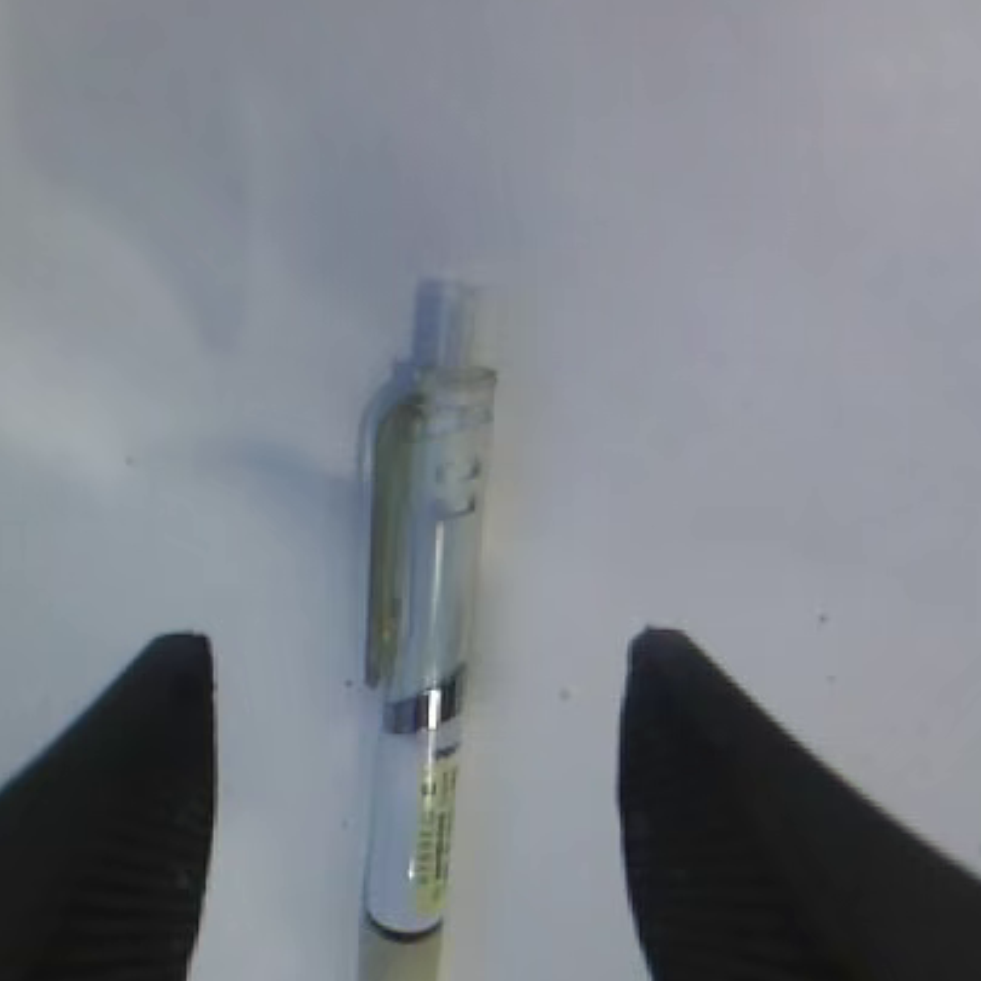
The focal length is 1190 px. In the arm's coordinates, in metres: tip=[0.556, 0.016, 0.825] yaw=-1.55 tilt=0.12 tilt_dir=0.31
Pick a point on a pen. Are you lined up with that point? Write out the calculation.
Pen: pixel (422, 563)
Spot straight below the gripper: (427, 559)
Error right in the image ≈ -0.001 m
Error up in the image ≈ -0.001 m
Image right, in the arm's axes = (cos(yaw), sin(yaw)) = (cos(-1.55), sin(-1.55)) = (0.021, -1.000)
Image up, in the arm's axes = (-sin(yaw), cos(yaw)) = (1.000, 0.021)
Move = error right · image right + error up · image up = -0.001 · (0.021, -1.000) + (-0.001) · (1.000, 0.021) = (-0.001, 0.001) m
New position = tip + move = (0.556, 0.016) + (-0.001, 0.001) = (0.555, 0.017) m
Distance to move = √((-0.001)² + 0.001²) = 0.001 m
Lined up (within 0.02 m)? 0.001 < 0.02, so yes
